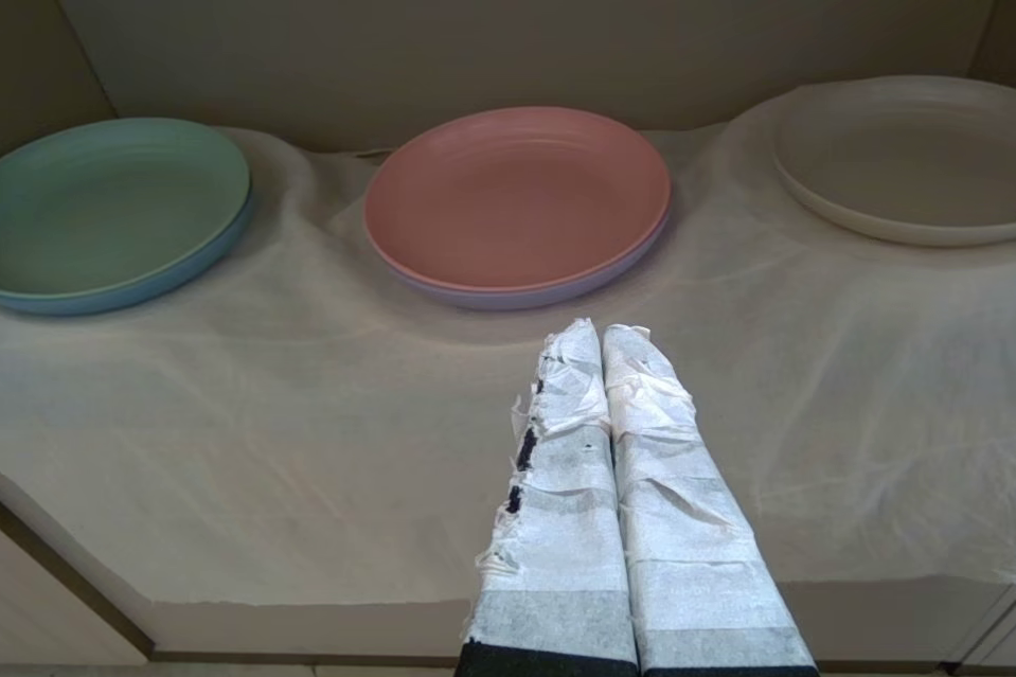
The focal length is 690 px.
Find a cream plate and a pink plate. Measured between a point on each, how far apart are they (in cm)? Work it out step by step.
Cream plate: pixel (933, 154), depth ≈ 48.4 cm
Pink plate: pixel (518, 198), depth ≈ 47.3 cm
Offset across the image ≈ 29.6 cm
Depth offset = 48.4 − 47.3 = 1.1 cm
Straight-line distance = √(offset across the image² + depth offset²) = √(29.6² + 1.1²) = 29.6 cm
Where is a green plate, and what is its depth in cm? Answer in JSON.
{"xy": [93, 207], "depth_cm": 48.1}
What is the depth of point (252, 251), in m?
0.45
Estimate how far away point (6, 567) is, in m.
0.52
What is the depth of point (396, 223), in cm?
43.9
